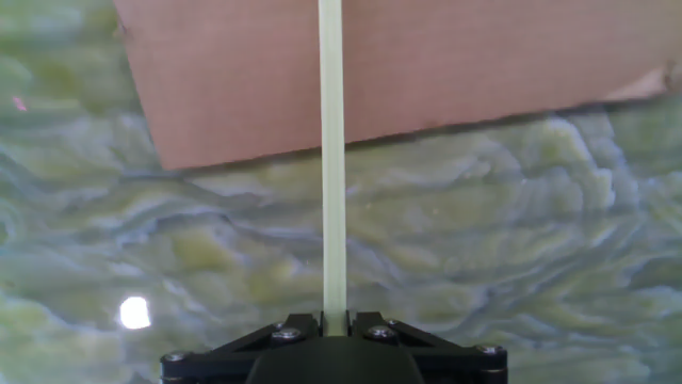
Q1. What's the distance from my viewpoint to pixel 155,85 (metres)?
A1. Approximately 0.270 metres

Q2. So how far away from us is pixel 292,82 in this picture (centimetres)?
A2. Approximately 27.1 centimetres

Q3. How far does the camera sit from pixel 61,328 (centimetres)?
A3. Approximately 38.2 centimetres

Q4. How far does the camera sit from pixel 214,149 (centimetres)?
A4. Approximately 29.7 centimetres

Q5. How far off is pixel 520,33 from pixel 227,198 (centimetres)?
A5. Approximately 20.7 centimetres

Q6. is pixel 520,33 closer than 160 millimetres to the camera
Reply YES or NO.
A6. NO

